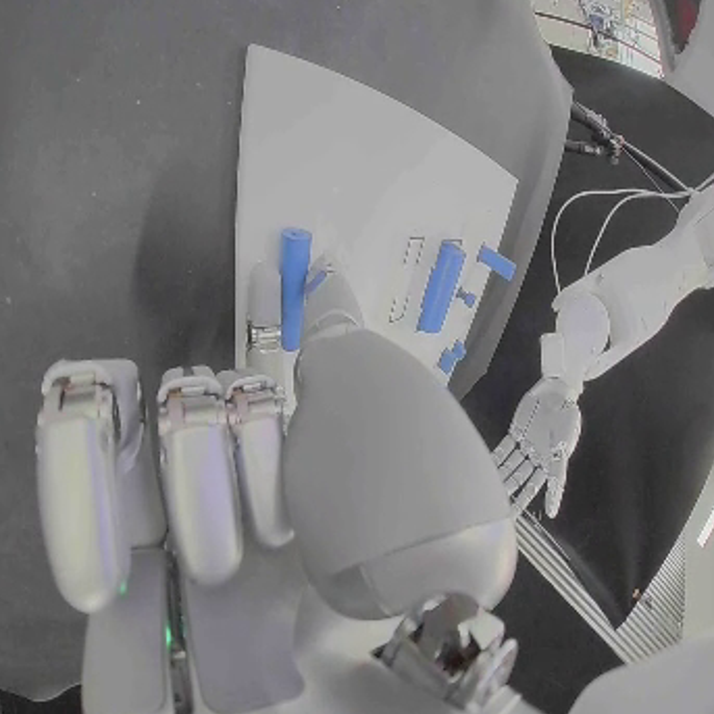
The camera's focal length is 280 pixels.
### What's the distance to the small blue peg at <292, 282> from the camera position in centimeters?
The photo places the small blue peg at <292, 282> at a depth of 12.6 cm.

### Please tell me the depth of the spot at pixel <86, 340> as seen from the camera. Answer in centimeters.
The spot at pixel <86, 340> appears at a camera distance of 7.8 cm.

### Say the depth of the spot at pixel <123, 196>. Answer in centimeters.
The camera sees the spot at pixel <123, 196> at a depth of 6.9 cm.

